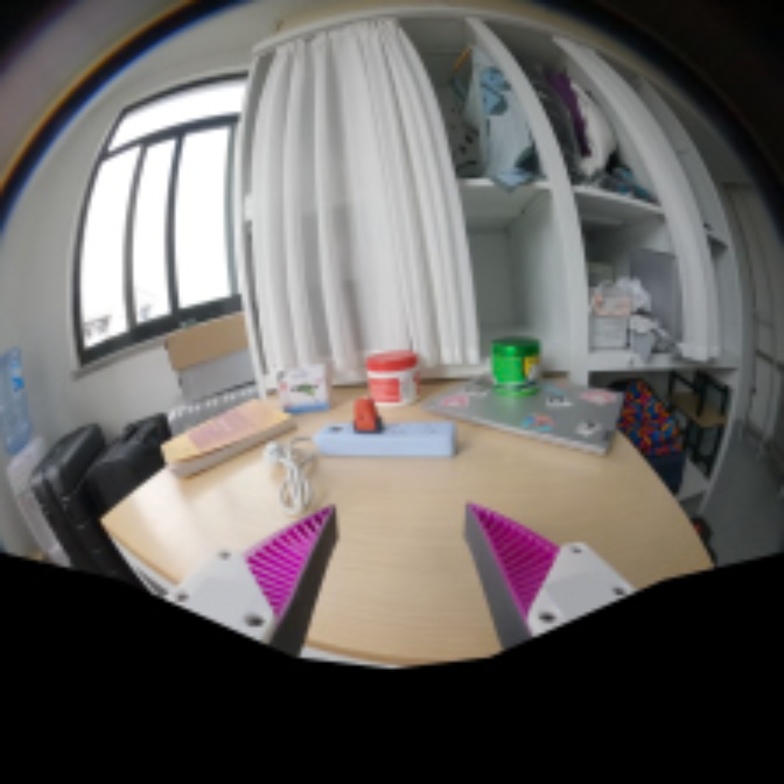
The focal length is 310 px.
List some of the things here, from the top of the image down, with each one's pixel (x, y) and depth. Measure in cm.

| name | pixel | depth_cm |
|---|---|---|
| white curtain | [358, 225] | 60.4 |
| small white box | [607, 334] | 59.8 |
| cardboard box | [218, 337] | 87.4 |
| green jar | [512, 362] | 48.0 |
| red and white jar | [393, 376] | 54.5 |
| small white box | [299, 390] | 58.8 |
| silver laptop | [568, 414] | 39.4 |
| red plug adapter | [365, 414] | 39.0 |
| thick book | [253, 421] | 50.9 |
| blue power strip | [425, 439] | 37.3 |
| white cable | [295, 491] | 32.1 |

